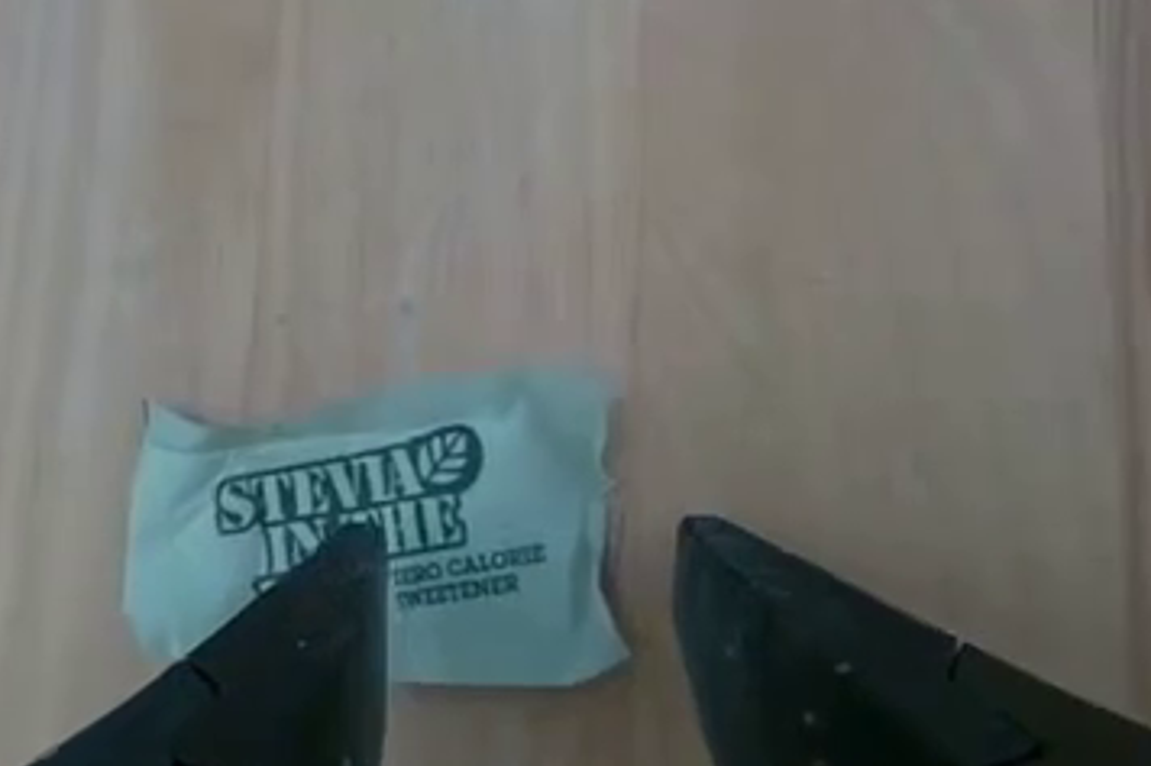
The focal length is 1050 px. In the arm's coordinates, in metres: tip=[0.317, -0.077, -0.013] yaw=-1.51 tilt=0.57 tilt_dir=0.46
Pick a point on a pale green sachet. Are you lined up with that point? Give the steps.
Pale green sachet: at (454, 460)
Going straight down, the gripper lands at: (525, 549)
Gap right in the picture ≈ -0.007 m
Gap up in the picture ≈ 0.009 m
Picture right, in the arm's axes = (cos(yaw), sin(yaw)) = (cos(-1.51), sin(-1.51)) = (0.061, -0.998)
Picture up, in the arm's axes = (-sin(yaw), cos(yaw)) = (0.998, 0.061)
Move = gap right × picture right + gap up × picture up = -0.007 × (0.061, -0.998) + 0.009 × (0.998, 0.061) = (0.009, 0.008) m
Goal = tip + move = (0.317, -0.077) + (0.009, 0.008) = (0.326, -0.069) m
Length of the move = √(0.009² + 0.008²) = 0.012 m
Lined up (within 0.02 m)? 0.012 < 0.02, so yes
